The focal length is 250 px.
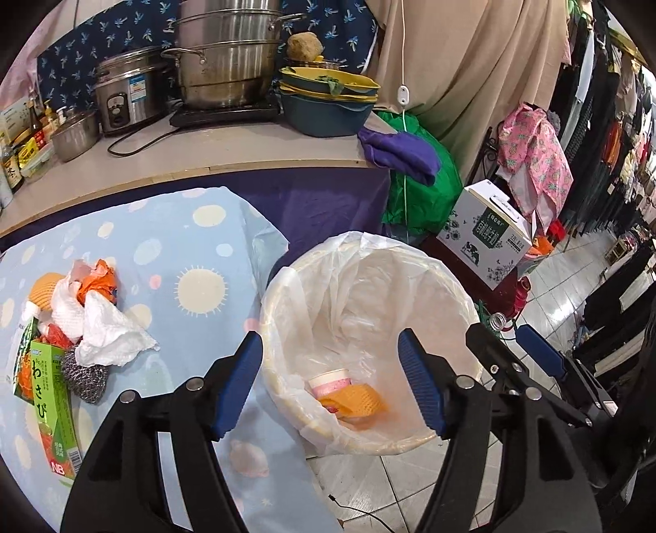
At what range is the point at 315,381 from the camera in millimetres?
396

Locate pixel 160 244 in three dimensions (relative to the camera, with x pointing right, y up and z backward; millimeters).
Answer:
(-235, 29, -294)

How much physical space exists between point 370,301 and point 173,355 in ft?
0.949

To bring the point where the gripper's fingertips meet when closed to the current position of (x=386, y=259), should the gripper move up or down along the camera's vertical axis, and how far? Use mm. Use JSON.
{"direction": "up", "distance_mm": 43}

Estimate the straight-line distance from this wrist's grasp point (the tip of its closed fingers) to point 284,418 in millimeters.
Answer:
138

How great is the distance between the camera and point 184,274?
0.276 m

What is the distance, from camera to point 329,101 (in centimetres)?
42.6

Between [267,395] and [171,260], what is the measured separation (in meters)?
0.208

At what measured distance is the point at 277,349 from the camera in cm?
22.6

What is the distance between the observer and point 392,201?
705 millimetres

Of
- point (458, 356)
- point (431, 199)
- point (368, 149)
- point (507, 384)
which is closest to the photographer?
point (507, 384)

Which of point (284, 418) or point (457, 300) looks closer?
point (284, 418)

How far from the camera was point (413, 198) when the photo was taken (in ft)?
2.277

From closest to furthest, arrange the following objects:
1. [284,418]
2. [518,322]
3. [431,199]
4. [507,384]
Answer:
[507,384], [284,418], [431,199], [518,322]

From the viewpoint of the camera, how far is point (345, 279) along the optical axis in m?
0.339

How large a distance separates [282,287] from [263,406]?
0.407ft

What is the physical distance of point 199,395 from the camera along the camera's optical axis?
0.222ft

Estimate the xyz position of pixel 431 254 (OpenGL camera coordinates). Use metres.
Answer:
(0.355, 0.038, -0.818)

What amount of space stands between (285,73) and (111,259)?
0.476 meters

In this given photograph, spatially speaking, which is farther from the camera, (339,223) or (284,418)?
(339,223)

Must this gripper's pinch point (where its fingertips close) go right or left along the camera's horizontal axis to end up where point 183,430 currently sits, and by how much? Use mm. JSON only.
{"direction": "left", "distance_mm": 41}

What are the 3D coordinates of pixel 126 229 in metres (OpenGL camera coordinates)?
(-0.316, 0.056, -0.297)

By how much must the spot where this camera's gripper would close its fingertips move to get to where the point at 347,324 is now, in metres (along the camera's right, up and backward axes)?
(0.032, -0.066, -0.298)

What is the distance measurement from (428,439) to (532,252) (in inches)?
35.32

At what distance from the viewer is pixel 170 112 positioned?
0.593 metres

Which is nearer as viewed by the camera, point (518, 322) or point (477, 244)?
point (477, 244)

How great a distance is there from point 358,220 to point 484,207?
1.258 feet
